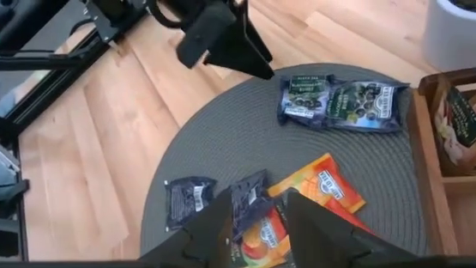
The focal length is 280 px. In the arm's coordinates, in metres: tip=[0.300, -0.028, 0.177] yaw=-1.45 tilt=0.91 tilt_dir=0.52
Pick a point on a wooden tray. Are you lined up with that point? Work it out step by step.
Wooden tray: pixel (465, 201)
Where the gripper would land if lowered straight down: (336, 255)
Error right in the picture ≈ 0.109 m
Error up in the picture ≈ 0.036 m
Picture right, in the arm's axes = (cos(yaw), sin(yaw)) = (cos(-1.45), sin(-1.45)) = (0.121, -0.993)
Picture up, in the arm's axes = (-sin(yaw), cos(yaw)) = (0.993, 0.121)
Move = error right × picture right + error up × picture up = 0.109 × (0.121, -0.993) + 0.036 × (0.993, 0.121) = (0.049, -0.104) m
Target = tip + move = (0.300, -0.028) + (0.049, -0.104) = (0.349, -0.132) m
Distance to move = √(0.049² + (-0.104)²) = 0.115 m
Lined up (within 0.02 m)? 0.115 ≥ 0.02, so no
